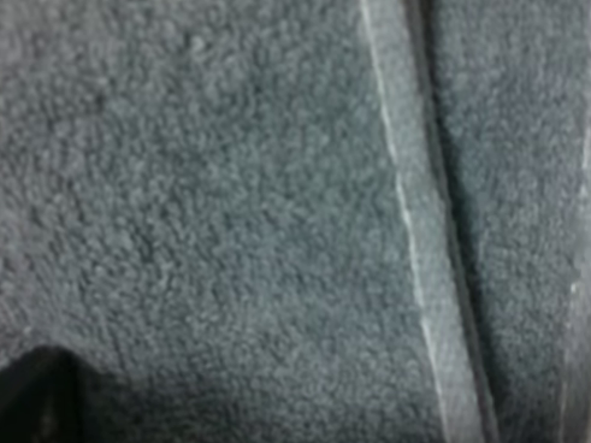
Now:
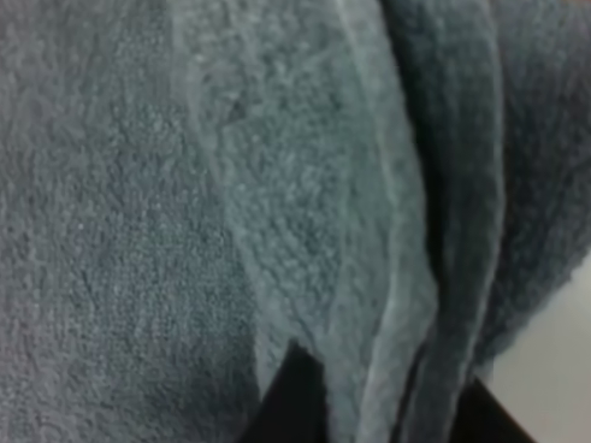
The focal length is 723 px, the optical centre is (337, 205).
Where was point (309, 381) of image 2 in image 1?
on the gripper
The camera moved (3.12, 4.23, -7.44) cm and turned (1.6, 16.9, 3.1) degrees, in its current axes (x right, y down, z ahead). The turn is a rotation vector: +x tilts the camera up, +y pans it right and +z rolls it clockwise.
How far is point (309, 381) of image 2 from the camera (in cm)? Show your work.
Match in image 1: it moves with the camera, so can't triangulate
Depth by eye ≈ 10.0 cm
